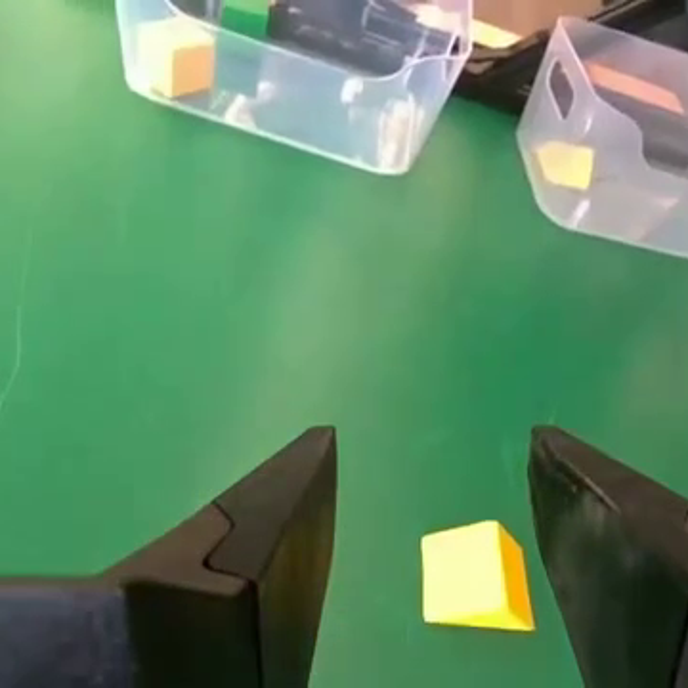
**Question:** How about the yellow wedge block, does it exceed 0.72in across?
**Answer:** yes

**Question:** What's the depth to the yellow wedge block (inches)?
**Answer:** 8.2in

